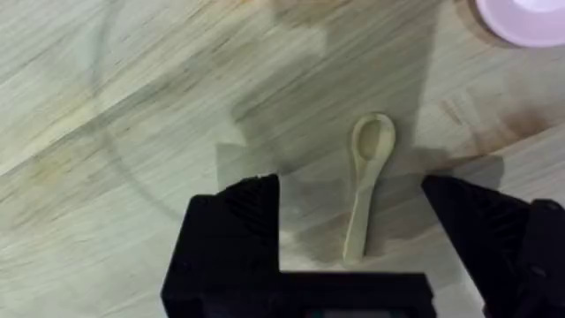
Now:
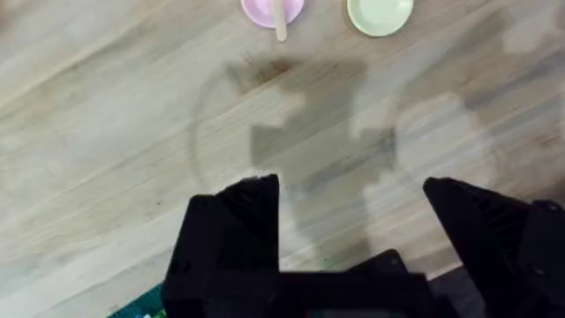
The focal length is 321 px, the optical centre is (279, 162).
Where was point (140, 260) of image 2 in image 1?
out of view
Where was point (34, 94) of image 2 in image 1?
[21, 176]
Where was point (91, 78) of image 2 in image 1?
[121, 148]
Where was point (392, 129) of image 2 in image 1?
out of view
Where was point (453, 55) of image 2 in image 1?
out of view
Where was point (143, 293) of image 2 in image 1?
out of view
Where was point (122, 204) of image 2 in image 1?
out of view
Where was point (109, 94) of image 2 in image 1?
[158, 177]
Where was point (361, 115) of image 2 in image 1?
out of view
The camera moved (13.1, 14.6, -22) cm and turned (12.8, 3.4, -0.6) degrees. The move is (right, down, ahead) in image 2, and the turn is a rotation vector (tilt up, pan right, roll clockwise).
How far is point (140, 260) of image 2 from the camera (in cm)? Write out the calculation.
In image 1: out of view, so can't triangulate
Estimated depth ≈ 47.0 cm
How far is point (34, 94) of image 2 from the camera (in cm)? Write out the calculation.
In image 1: (21, 176)
Lens distortion: small
Without the rotation = (21, 176) rotated by (-12.8, -3.4, 0.6) degrees = (-23, 249)
Parallax in y = 249 - 94 = 155 px
Pixels from centre = 249 - 162 = 87 px
Depth = (focal length × move down - pixels from centre × move ahead) / parallax = (321 × 14.6 - 87 × (-22)) / 155 = (4686.6 - (-1914)) / 155 = 6600.6 / 155 = 42.6 cm
